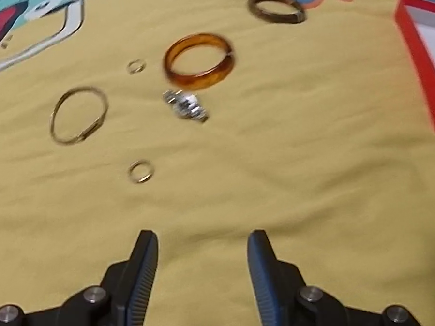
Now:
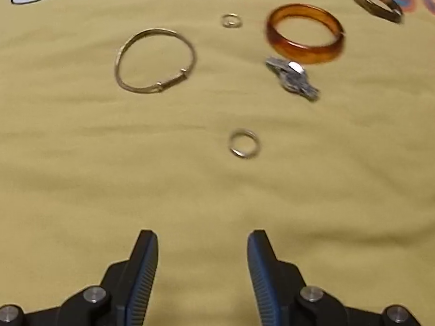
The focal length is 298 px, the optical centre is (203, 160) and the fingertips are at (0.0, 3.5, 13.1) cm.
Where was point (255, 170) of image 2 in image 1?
[148, 190]
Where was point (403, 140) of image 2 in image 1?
[288, 138]
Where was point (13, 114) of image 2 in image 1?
out of view
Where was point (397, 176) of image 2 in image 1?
[280, 173]
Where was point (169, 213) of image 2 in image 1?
[91, 235]
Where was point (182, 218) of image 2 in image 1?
[99, 237]
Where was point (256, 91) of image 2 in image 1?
[153, 125]
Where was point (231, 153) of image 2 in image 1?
[131, 181]
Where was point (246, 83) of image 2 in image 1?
[146, 120]
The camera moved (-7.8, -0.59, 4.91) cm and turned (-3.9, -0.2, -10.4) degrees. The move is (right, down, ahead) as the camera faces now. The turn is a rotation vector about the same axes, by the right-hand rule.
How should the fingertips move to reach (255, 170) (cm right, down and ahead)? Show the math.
In image 1: (148, 190)
Lens distortion: small
Corrected for the turn = (148, 190) rotated by (3.9, 0.2, 10.4) degrees = (147, 159)
Disparity in x = 147 − 255 = -108 px
Pixels from centre = 147 − 203 = -56 px
Depth = (focal length × move right − pixels from centre × move ahead) / disparity = (298 × (-7.8) − (-56) × 4.91) / (-108) = (-2324.4 − (-274.96)) / (-108) = -2049.44 / (-108) = 19.0 cm
Right of the camera = (x − centre x) × depth / focal length = (255 − 203) × 19.0 / 298 = 3.3 cm
Down from the camera = (y − centre y) × depth / focal length = (170 − 160) × 19.0 / 298 = 0.6 cm
Offset = (right, down, depth) − fingertips = (3.3, 0.6, 19.0) − (0.0, 3.5, 13.1) = (3.3, -2.9, 5.9) cm
Would the fingertips close on that exact spot? no
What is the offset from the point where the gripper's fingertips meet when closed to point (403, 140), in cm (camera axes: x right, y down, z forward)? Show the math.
In image 1: (288, 138)
Lens distortion: too large to triangulate
Depth ≈ 19.2 cm
Right of the camera ≈ 15.4 cm
Down from the camera ≈ -1.6 cm
Offset = (right, down, depth) − fingertips = (15.4, -1.6, 19.2) − (0.0, 3.5, 13.1) = (15.4, -5.1, 6.1) cm
Would the fingertips close on that exact spot? no
